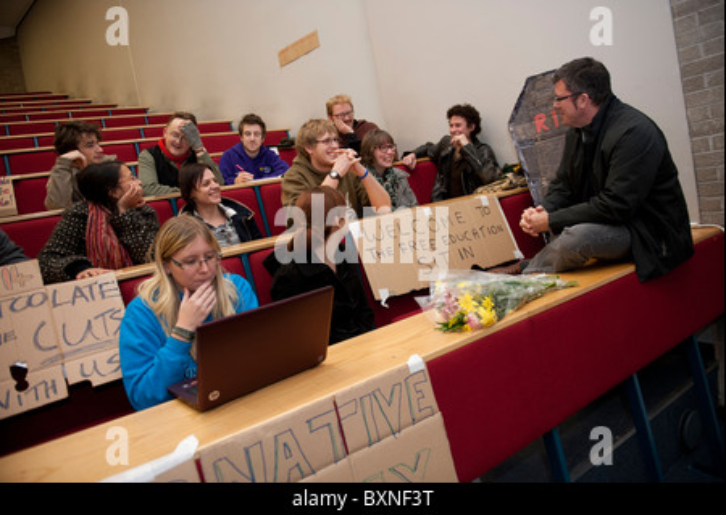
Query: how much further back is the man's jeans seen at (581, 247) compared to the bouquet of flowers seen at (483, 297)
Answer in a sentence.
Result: Relative to the bouquet of flowers seen at (483, 297), the man's jeans seen at (581, 247) is further back by 47 centimeters.
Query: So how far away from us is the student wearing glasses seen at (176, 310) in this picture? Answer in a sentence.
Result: The z-distance from the camera to the student wearing glasses seen at (176, 310) is 213 centimeters.
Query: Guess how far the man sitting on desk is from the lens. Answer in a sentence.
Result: From where the picture was taken, the man sitting on desk is about 269 centimeters away.
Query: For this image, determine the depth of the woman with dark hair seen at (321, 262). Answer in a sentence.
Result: From the viewpoint of this photo, the woman with dark hair seen at (321, 262) is 260 centimeters away.
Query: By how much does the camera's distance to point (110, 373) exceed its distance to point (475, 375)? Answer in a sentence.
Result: Relative to point (475, 375), point (110, 373) is further back by 37 centimeters.
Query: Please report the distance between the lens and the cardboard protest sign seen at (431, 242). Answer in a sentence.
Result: From the viewpoint of this photo, the cardboard protest sign seen at (431, 242) is 307 centimeters away.
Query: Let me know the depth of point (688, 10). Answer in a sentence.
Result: The image puts point (688, 10) at a depth of 326 centimeters.
